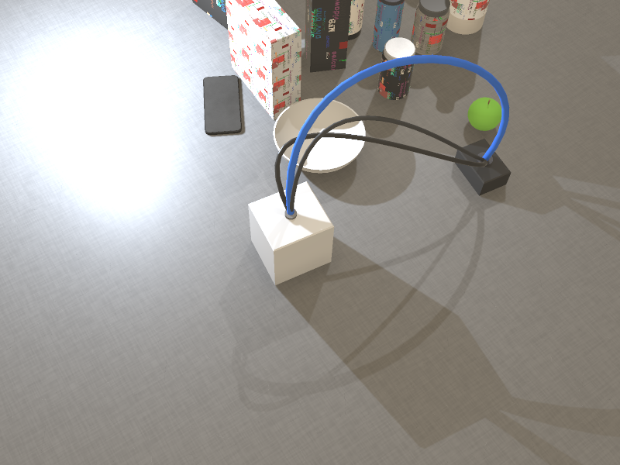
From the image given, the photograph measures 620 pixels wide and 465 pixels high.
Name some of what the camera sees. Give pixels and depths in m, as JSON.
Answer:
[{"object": "phone", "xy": [222, 105], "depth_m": 1.450}, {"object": "box", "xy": [266, 52], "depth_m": 1.308}]

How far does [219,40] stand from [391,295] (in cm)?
68.5

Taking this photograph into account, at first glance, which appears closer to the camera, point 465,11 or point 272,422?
point 272,422

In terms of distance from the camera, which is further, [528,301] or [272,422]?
[528,301]

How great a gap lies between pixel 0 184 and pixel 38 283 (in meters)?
0.232

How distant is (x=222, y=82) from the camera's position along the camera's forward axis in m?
1.481

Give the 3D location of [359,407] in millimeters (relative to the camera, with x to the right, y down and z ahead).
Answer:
(77, 272, 1141)

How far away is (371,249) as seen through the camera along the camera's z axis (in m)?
1.292

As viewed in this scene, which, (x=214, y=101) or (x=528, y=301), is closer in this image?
(x=528, y=301)

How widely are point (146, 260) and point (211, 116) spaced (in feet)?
1.092

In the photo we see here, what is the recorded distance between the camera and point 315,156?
1.392m

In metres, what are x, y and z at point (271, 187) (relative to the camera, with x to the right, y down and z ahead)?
(-0.071, -0.082, 1.357)

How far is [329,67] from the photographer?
1507 mm

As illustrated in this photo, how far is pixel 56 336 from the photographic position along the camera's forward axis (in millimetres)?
1192

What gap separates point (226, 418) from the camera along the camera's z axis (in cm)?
112.7

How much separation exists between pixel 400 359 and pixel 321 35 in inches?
25.57

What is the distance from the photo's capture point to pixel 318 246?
1207mm

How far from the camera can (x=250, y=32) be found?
1.331m
